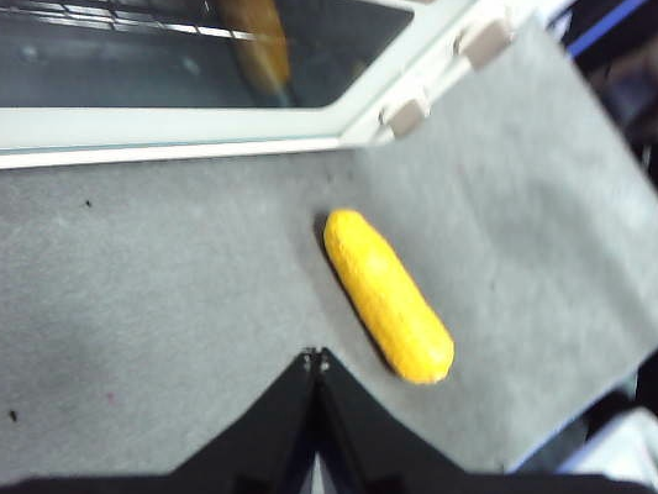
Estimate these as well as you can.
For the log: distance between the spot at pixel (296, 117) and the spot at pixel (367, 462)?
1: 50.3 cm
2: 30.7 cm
2
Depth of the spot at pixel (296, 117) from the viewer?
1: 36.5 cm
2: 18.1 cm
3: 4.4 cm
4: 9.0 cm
1
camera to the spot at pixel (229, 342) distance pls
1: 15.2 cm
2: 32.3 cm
2
